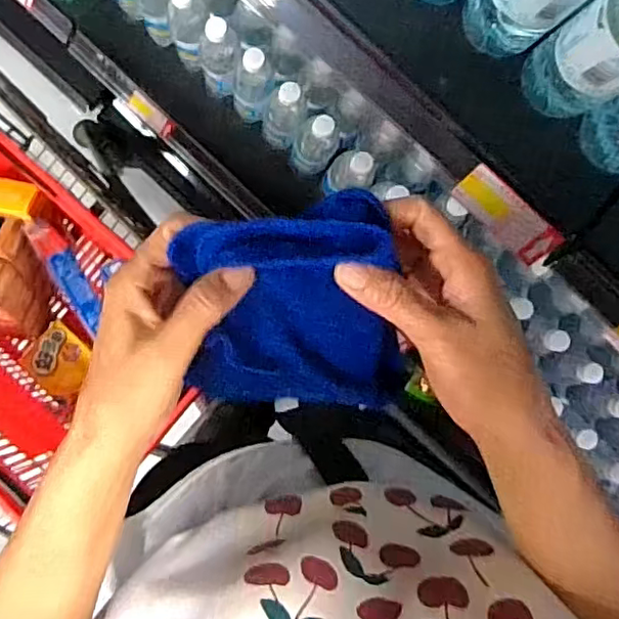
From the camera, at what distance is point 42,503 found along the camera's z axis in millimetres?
324

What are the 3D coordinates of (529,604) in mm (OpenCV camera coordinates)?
(115, 153, 340)

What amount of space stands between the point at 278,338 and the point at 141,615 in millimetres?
162

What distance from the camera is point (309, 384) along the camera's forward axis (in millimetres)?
350

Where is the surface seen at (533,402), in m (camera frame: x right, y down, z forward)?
(0.112, 0.045, 0.312)

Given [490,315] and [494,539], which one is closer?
[490,315]

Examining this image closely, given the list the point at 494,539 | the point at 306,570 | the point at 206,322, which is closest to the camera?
the point at 206,322

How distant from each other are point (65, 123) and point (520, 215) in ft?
3.997

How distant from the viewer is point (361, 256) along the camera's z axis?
31.4 cm

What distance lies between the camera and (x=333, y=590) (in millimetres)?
340

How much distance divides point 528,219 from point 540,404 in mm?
228

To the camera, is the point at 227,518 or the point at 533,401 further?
the point at 227,518

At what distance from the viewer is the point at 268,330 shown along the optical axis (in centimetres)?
32.9

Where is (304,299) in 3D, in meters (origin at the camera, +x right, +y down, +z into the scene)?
(-0.003, -0.007, 0.324)

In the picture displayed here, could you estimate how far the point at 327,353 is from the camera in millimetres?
338

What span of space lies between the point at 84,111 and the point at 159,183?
0.226 m

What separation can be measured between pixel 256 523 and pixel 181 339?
6.41 inches

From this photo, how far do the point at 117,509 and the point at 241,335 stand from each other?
0.122 m

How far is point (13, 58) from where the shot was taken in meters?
1.415

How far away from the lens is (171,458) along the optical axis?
0.678m

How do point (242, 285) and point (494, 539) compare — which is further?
point (494, 539)

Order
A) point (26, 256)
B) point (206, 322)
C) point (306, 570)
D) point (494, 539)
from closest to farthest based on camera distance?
point (206, 322) → point (306, 570) → point (494, 539) → point (26, 256)

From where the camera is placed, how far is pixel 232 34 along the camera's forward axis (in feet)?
2.772
